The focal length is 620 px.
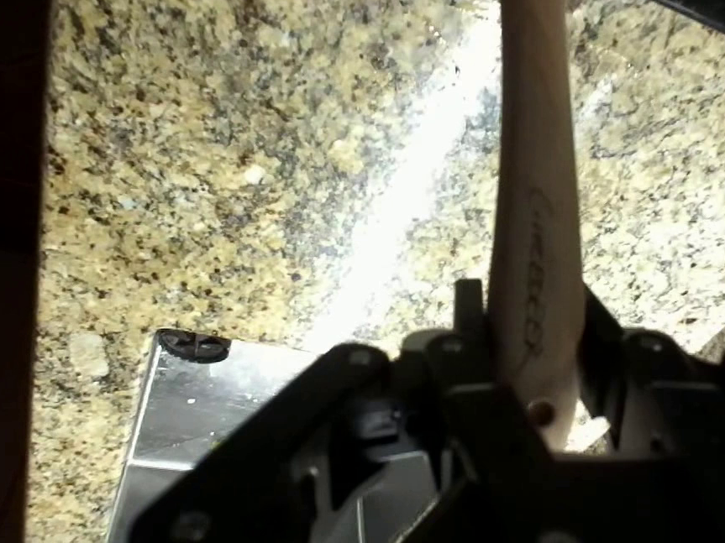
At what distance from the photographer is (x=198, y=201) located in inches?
17.85

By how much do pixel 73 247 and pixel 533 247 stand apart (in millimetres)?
424

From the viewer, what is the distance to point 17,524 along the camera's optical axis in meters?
1.088

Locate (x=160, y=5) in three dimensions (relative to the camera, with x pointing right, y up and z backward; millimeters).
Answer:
(-113, 150, -356)

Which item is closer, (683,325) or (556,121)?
(556,121)

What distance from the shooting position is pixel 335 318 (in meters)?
0.552

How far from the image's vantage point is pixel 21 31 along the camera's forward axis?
47.23 inches

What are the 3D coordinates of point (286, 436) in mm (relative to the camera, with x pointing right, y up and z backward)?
(-12, -26, -99)

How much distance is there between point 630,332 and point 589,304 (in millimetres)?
16

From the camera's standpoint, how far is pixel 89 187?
443 millimetres

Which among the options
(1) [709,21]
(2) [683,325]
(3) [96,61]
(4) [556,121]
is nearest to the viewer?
(4) [556,121]

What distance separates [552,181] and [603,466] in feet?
0.237

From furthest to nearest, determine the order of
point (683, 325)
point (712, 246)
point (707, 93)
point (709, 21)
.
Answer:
point (683, 325) > point (712, 246) > point (707, 93) > point (709, 21)

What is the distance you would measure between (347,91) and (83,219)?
21.6 cm

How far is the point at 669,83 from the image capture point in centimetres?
39.9

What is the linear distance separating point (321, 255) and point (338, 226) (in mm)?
33

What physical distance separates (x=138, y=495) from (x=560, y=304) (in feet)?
3.239

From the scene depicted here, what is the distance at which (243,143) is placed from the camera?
0.421 meters

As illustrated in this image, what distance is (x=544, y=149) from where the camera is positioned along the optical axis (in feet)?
0.474

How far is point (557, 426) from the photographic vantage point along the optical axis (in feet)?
0.438

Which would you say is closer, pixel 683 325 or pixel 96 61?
pixel 96 61

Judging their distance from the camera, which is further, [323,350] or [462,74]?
[323,350]

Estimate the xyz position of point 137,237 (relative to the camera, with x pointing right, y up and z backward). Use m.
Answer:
(-0.167, 0.026, -0.475)
